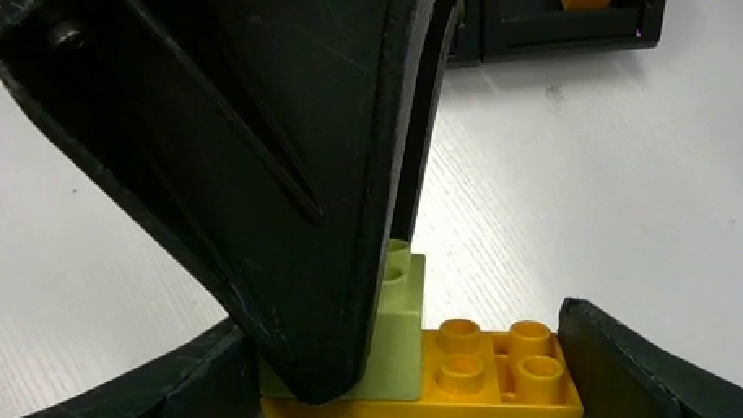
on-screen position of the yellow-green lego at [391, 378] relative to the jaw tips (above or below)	below
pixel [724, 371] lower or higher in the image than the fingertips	lower
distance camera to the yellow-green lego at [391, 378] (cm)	12.2
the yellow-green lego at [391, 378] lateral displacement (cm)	0.5 left
